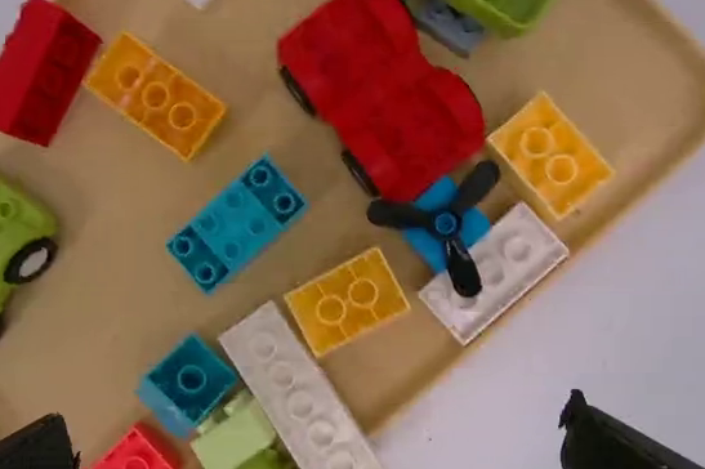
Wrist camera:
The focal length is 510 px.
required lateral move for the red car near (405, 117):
Right
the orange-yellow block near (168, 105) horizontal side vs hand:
Left
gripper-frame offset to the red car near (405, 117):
39 mm right; 30 mm up; 154 mm forward
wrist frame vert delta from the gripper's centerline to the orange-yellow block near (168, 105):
32 mm up
